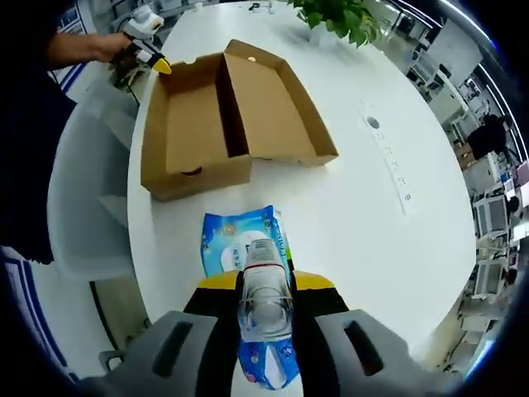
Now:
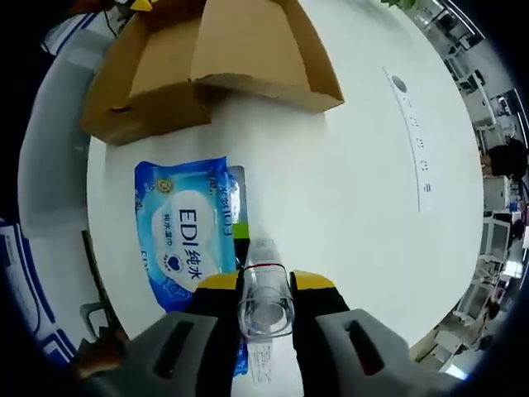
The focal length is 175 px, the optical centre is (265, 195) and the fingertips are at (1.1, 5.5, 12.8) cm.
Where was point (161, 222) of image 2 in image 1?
[230, 256]
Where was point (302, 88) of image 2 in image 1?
[311, 155]
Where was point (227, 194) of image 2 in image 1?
[279, 229]
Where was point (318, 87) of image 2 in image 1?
[321, 150]
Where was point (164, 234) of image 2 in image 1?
[233, 264]
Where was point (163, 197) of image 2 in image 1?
[229, 238]
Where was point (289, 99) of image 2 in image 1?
[303, 161]
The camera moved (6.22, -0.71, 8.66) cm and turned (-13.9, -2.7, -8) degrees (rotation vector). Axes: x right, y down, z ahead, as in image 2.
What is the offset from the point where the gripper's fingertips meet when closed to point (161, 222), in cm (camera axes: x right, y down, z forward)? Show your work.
In image 1: (230, 256)
Lens distortion: too large to triangulate
Estimated depth ~ 15.4 cm
Right of the camera ~ -10.6 cm
Down from the camera ~ 2.8 cm
Offset = (right, down, depth) - fingertips = (-10.6, 2.8, 15.4) - (1.1, 5.5, 12.8) = (-11.7, -2.7, 2.6) cm
Would closing now pinch that exact spot? no
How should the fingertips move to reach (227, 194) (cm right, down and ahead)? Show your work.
In image 1: (279, 229)
Lens distortion: small
Without the rotation = (279, 229) rotated by (13.9, 2.7, 8) degrees = (285, 188)
Shift in x = 285 - 227 = 58 px
Pixels from centre = 285 - 265 = 20 px
Depth = (focal length * move right - pixels from centre * move ahead) / shift = (175 * 6.22 - 20 * 8.66) / 58 = (1088.5 - 173.2) / 58 = 915.3 / 58 = 15.8 cm
Right of the camera = (x - centre x) * depth / focal length = (227 - 265) * 15.8 / 175 = -3.4 cm
Down from the camera = (y - centre y) * depth / focal length = (194 - 195) * 15.8 / 175 = -0.1 cm
Offset = (right, down, depth) - fingertips = (-3.4, -0.1, 15.8) - (1.1, 5.5, 12.8) = (-4.5, -5.6, 3.0) cm
Would closing now pinch that exact spot? no
